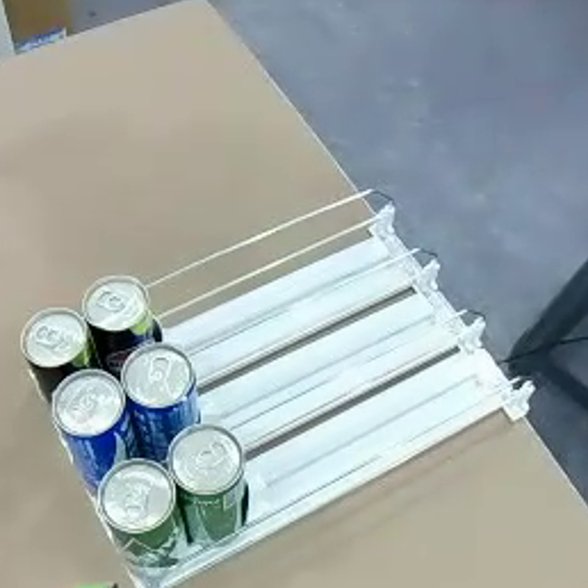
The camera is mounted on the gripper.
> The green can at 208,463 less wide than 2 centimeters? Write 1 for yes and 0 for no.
0
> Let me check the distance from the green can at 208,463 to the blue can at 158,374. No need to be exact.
Approx. 8 centimeters.
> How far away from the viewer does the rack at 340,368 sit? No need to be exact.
Approx. 74 centimeters.
